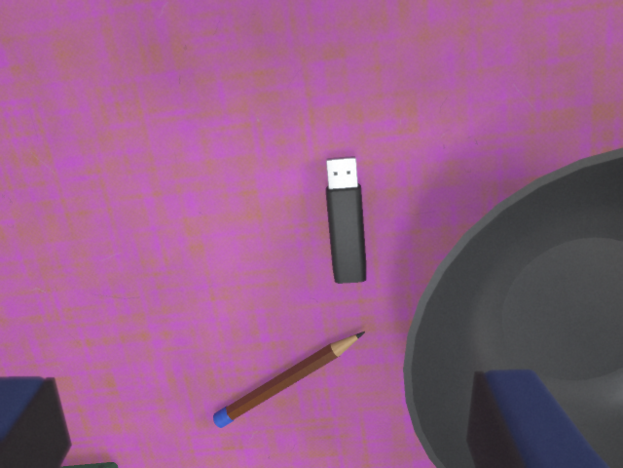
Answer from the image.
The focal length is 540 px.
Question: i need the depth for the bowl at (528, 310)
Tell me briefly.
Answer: In this image, the depth of the bowl at (528, 310) is roughly 24.1 cm.

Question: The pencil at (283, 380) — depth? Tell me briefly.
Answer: From the lens, the pencil at (283, 380) is about 25.6 cm away.

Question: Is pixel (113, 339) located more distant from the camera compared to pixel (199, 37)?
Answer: Yes

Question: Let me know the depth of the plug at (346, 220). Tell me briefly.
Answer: From where the picture was taken, the plug at (346, 220) is about 22.4 cm away.

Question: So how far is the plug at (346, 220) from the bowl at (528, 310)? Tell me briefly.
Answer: The 3D distance between the plug at (346, 220) and the bowl at (528, 310) comes to 9.2 cm.

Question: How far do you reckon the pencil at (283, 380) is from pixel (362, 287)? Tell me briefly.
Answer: The 3D distance between the pencil at (283, 380) and pixel (362, 287) comes to 5.8 cm.

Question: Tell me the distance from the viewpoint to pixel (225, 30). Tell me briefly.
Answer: The camera is separated from pixel (225, 30) by 21.1 cm.

